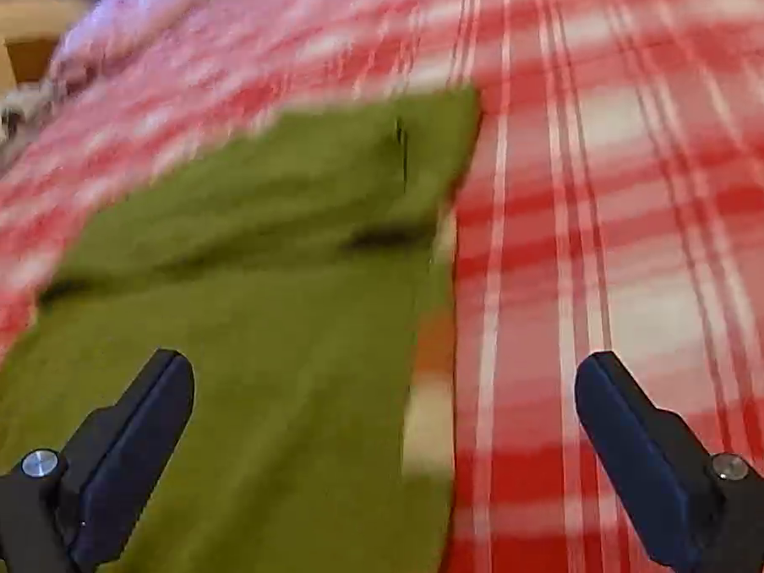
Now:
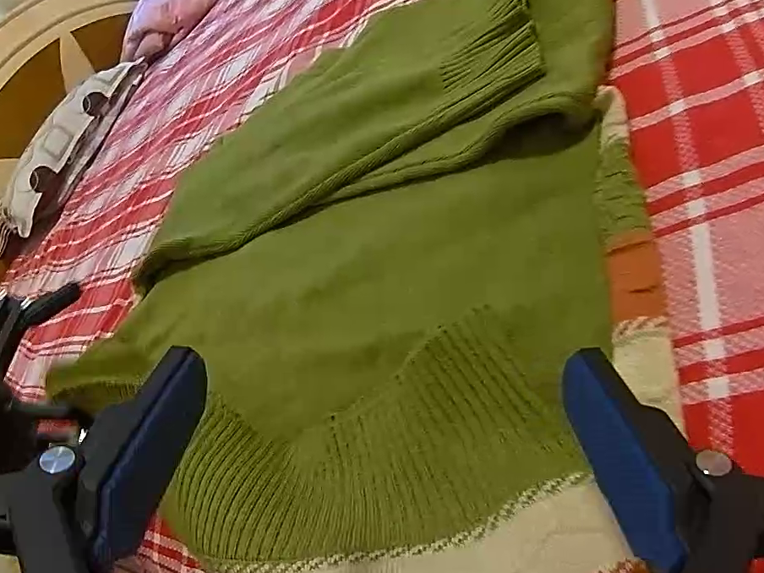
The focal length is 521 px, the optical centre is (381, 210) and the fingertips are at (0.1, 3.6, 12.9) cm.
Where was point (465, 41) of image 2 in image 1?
[350, 155]
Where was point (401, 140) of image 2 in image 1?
[281, 225]
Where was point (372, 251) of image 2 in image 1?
[242, 312]
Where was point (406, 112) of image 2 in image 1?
[291, 204]
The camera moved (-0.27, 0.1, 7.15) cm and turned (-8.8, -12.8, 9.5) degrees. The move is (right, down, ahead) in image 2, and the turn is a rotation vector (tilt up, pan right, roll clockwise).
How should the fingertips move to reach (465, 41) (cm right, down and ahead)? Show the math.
Match in image 1: (350, 155)
Lens distortion: too large to triangulate
Depth: about 31.7 cm
Right of the camera: about 5.3 cm
Down from the camera: about -10.8 cm
From the fingertips = (right, down, depth) - fingertips = (5.3, -10.8, 31.7) - (0.1, 3.6, 12.9) = (5.2, -14.4, 18.8) cm
Between the fingers? no
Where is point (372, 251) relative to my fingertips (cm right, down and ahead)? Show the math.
Match in image 1: (242, 312)
Lens distortion: too large to triangulate
Depth: about 27.4 cm
Right of the camera = (x - centre x) * depth / focal length = (372 - 381) * 27.4 / 521 = -0.5 cm
Down from the camera = (y - centre y) * depth / focal length = (251 - 210) * 27.4 / 521 = 2.2 cm
From the fingertips = (right, down, depth) - fingertips = (-0.5, 2.2, 27.4) - (0.1, 3.6, 12.9) = (-0.6, -1.4, 14.5) cm
Between the fingers? no
